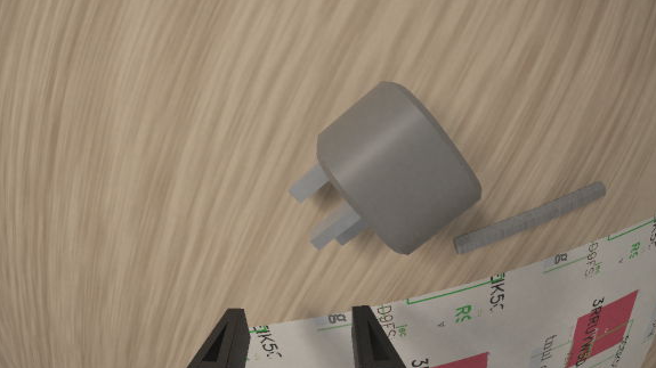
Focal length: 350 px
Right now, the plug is 0.061 m from the gripper tips.
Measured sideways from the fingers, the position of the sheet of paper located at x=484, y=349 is 0.096 m right.
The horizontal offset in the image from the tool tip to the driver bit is 0.095 m right.
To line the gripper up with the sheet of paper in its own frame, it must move 0.059 m down.
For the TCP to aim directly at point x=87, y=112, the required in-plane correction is 0.091 m left and 0.067 m up.
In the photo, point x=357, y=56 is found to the right of the gripper.
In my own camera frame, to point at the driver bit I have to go up.
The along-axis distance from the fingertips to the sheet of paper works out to 0.029 m.
